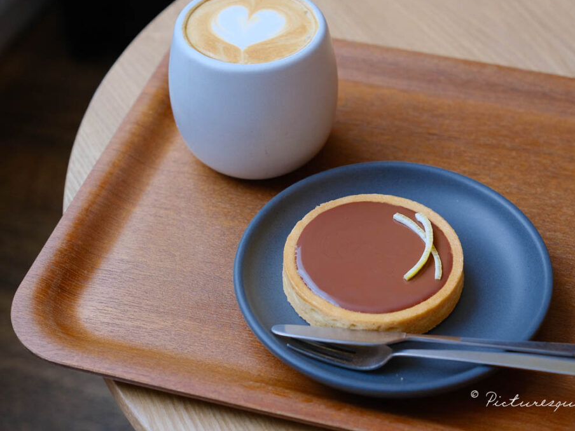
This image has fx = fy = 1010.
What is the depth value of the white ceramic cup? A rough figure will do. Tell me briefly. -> That's 22 in.
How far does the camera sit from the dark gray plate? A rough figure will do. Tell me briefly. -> 21 in or so.
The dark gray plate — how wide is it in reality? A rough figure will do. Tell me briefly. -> Somewhere near 7 in.
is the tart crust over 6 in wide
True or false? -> False
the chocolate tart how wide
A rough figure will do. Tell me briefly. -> Roughly 4 in.
